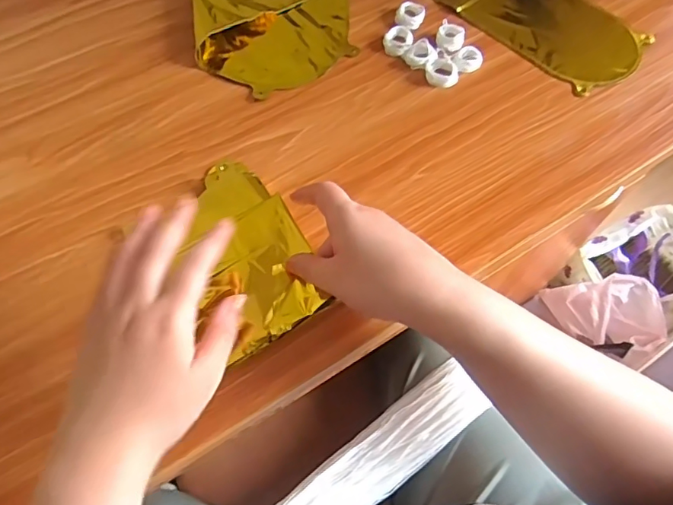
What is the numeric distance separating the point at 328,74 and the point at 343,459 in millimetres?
398

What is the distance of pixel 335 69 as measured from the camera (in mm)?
513

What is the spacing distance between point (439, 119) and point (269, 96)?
0.162 m

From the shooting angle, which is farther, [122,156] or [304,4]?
[304,4]

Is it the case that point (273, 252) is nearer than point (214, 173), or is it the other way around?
point (273, 252)

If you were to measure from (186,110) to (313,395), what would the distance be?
36.2 centimetres

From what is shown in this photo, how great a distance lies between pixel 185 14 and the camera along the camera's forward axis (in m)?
0.537

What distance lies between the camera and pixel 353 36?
0.535 m

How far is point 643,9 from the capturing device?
562mm

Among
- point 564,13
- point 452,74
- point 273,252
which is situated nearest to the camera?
point 273,252

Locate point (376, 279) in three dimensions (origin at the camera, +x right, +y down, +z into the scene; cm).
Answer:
(2.5, 1.7, 33.2)

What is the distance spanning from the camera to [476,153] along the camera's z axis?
1.548ft

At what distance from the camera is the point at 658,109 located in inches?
19.48

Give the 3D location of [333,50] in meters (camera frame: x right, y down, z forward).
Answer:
(-0.003, -0.203, 0.524)

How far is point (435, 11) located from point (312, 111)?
0.181 meters

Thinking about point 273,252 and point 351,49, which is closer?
point 273,252

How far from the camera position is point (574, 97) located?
499mm

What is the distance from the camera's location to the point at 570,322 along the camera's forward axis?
3.129ft

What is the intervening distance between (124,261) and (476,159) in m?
0.307

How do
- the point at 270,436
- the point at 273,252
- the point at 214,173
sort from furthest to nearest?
the point at 270,436 → the point at 214,173 → the point at 273,252

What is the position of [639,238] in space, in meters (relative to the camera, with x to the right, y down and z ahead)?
(0.615, -0.029, 1.059)

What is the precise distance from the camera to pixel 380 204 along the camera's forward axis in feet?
1.461

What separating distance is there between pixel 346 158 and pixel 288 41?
0.504 ft
